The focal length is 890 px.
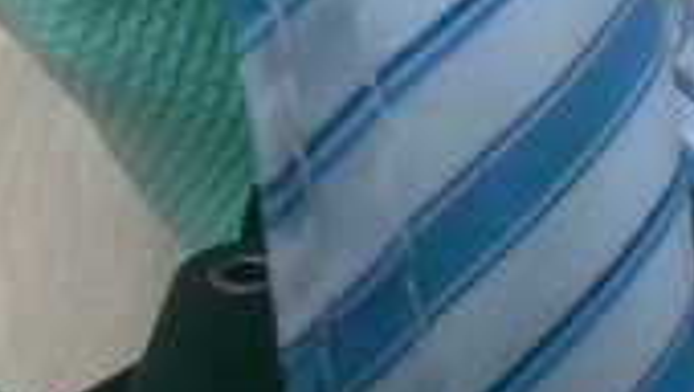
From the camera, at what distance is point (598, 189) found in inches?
2.58

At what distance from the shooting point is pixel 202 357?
72 millimetres

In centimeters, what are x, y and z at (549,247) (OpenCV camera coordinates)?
(1.5, 0.4, 6.4)

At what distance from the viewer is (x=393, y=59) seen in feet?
0.199

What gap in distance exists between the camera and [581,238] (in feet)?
0.212

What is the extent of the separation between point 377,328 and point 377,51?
0.75 inches

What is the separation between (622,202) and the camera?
0.066 meters

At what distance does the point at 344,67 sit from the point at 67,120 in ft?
0.427

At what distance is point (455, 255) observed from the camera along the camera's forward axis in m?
0.062

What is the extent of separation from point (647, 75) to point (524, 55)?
0.012 metres

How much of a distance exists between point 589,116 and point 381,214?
0.018m

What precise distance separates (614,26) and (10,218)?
0.453 ft

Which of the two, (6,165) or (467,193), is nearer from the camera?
(467,193)

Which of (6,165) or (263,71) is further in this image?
(6,165)

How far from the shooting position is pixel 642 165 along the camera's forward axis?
68mm

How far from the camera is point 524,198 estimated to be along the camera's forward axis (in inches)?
2.49

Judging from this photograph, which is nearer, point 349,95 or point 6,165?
point 349,95

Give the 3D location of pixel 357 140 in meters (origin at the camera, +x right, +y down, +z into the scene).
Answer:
(0.001, -0.004, 0.060)

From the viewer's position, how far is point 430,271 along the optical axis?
0.062 metres

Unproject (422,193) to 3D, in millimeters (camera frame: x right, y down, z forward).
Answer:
(5, 0, 61)
